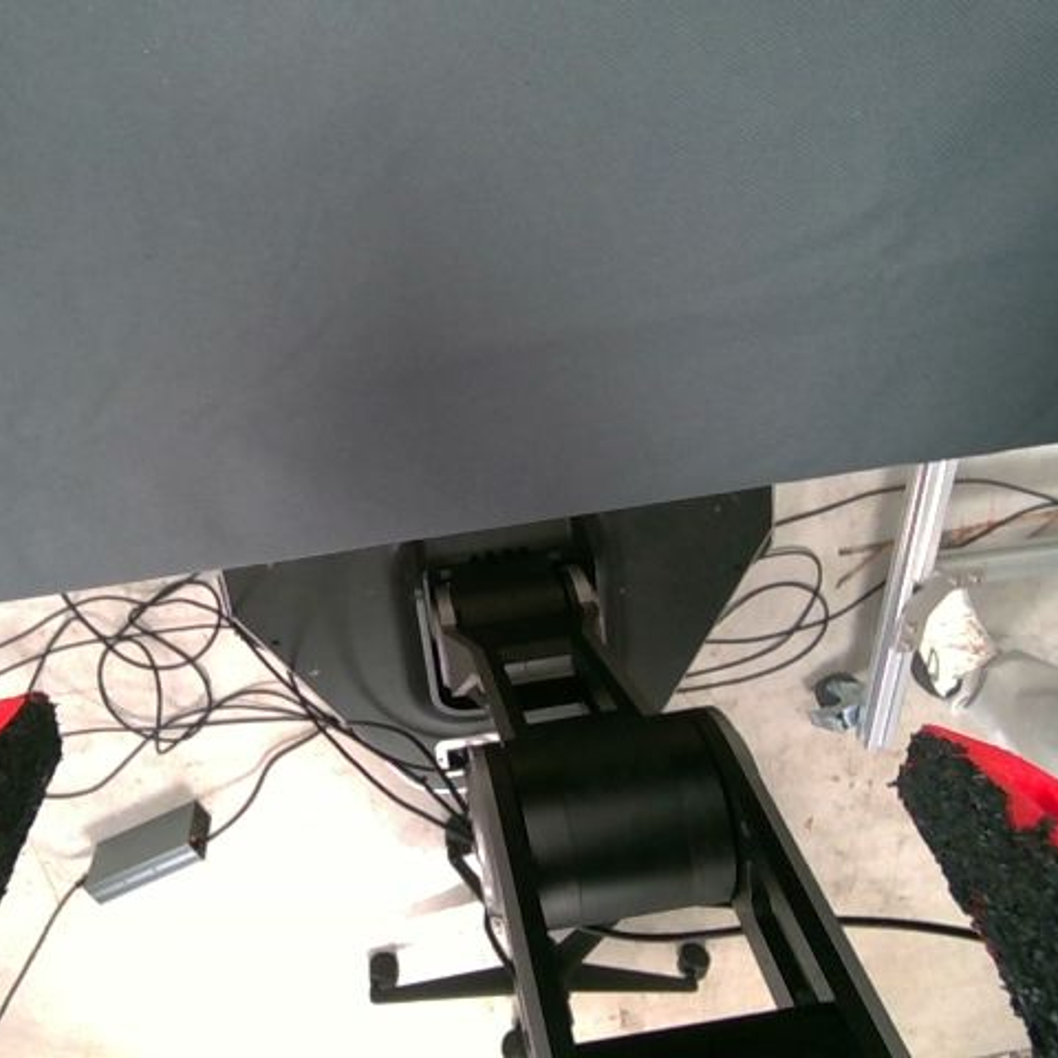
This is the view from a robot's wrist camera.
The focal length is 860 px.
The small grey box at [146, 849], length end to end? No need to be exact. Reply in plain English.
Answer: 0.2m.
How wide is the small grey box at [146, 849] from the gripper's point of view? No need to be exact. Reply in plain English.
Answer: Best guess: 0.1m.
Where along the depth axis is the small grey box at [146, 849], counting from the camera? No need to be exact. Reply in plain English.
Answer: Approximately 1.4m.
